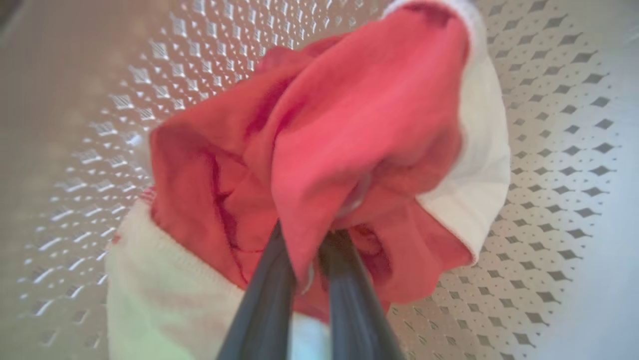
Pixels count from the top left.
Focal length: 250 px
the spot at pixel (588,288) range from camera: 11.2 cm.
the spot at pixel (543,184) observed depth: 14.5 cm.
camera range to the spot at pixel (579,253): 11.9 cm.
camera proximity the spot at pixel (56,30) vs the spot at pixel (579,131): The spot at pixel (579,131).
